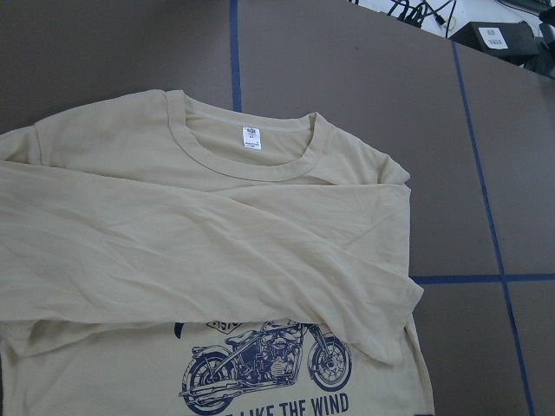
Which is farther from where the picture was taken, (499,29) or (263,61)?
(499,29)

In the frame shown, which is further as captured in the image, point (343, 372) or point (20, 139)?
point (343, 372)

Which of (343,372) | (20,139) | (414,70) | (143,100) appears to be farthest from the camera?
(414,70)

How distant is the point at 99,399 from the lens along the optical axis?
304 mm

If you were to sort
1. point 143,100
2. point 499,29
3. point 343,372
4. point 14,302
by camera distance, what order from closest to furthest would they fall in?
point 14,302 → point 143,100 → point 343,372 → point 499,29

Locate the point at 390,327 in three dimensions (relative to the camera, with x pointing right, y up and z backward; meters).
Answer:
(0.124, -0.129, -0.445)

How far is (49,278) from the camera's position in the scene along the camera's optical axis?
12.10 inches

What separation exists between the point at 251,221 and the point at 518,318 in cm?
41.9

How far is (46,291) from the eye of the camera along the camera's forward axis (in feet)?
0.995

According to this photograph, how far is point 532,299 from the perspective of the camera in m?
0.590

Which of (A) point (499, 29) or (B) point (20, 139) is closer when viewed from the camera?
(B) point (20, 139)

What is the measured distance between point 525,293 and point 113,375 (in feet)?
1.839

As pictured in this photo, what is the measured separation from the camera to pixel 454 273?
0.528m

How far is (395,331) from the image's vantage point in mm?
450

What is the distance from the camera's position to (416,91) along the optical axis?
1.964 ft

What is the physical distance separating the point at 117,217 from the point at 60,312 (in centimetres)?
8.7

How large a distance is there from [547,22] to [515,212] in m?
0.478

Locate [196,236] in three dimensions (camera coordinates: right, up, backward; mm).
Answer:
(-76, -24, -375)

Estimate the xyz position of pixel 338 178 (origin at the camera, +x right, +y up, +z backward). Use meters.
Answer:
(0.072, 0.037, -0.476)

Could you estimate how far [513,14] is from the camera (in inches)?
41.66

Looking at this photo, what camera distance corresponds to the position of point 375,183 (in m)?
0.507

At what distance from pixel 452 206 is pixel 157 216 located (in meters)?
0.405

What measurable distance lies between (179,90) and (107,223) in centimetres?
15.0
